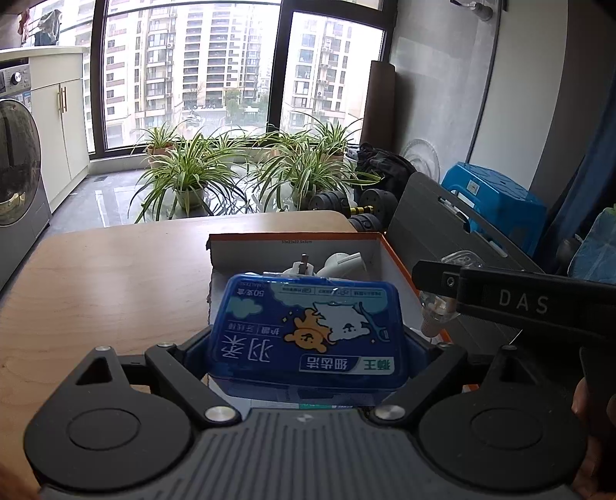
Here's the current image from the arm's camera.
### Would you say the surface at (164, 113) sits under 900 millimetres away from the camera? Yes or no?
no

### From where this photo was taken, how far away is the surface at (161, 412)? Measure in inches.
About 2.3 inches from the camera.

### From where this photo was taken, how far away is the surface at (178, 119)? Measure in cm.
The depth is 151.3 centimetres.

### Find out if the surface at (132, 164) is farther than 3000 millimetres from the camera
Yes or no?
no

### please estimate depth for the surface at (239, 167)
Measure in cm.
The camera is 141.2 centimetres from the surface at (239, 167).

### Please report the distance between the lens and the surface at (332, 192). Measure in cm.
Its depth is about 107.1 centimetres.

